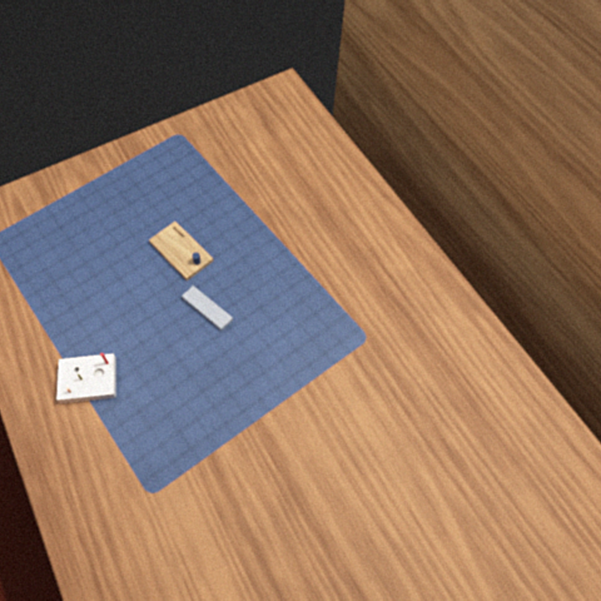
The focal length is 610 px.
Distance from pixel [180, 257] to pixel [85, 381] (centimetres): 26
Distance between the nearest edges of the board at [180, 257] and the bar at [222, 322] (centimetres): 2
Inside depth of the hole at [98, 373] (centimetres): 1
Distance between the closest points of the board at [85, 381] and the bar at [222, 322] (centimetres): 14
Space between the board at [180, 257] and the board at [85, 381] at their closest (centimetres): 17
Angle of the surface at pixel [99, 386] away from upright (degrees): 90
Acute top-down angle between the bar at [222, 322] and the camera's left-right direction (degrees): 40
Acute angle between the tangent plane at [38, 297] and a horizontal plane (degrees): 0
